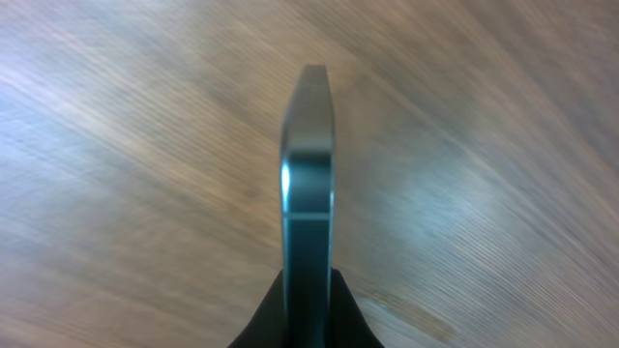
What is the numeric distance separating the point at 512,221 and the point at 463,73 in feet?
0.335

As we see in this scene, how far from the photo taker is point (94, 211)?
160 millimetres

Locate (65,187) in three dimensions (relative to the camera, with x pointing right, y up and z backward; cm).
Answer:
(-12.1, -0.6, -15.3)

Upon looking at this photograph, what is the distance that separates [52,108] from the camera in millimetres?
137

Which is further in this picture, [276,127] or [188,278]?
[188,278]

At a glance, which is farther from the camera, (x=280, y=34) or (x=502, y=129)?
(x=502, y=129)

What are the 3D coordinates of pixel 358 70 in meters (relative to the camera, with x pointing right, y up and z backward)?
(0.022, 0.048, -0.144)

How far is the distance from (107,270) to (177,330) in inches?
2.38

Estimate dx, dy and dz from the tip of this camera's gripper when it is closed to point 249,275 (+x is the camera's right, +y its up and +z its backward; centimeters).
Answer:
(-3.6, -2.7, -9.4)

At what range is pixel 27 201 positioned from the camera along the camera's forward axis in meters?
0.154

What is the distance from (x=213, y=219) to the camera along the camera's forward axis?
0.170 meters

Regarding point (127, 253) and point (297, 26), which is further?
point (127, 253)

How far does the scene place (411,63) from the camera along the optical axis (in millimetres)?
145

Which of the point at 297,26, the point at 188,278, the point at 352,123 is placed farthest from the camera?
the point at 188,278

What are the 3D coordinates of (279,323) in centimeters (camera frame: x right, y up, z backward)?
(-0.6, -3.0, -6.3)

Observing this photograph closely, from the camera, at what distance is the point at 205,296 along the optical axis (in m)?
0.192

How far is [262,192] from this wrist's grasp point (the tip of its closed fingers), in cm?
7.8

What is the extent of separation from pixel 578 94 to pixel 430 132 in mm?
79

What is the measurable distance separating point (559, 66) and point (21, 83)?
0.807 ft

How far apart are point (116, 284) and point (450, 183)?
0.201 meters

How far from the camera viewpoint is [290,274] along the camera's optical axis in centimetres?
6.0

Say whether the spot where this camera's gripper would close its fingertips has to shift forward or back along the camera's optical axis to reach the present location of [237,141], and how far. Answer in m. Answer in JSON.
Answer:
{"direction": "forward", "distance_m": 0.057}

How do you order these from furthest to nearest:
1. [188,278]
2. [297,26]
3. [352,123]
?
1. [188,278]
2. [352,123]
3. [297,26]

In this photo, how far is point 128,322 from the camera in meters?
0.195

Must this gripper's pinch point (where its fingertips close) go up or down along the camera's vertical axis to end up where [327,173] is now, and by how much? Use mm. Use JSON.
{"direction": "up", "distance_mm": 34}

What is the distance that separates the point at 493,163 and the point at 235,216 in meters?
0.145

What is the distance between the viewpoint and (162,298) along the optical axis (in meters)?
0.189
